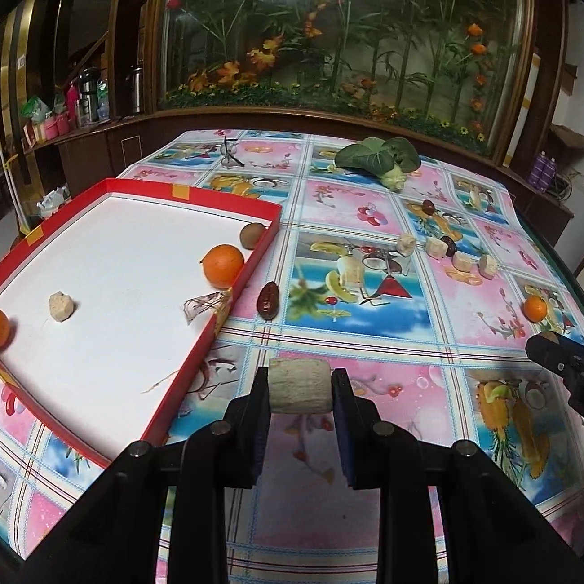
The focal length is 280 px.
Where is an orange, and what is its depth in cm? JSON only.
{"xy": [223, 262], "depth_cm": 18.7}
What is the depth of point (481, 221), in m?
0.384
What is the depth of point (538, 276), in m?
0.301
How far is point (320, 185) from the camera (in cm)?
36.7
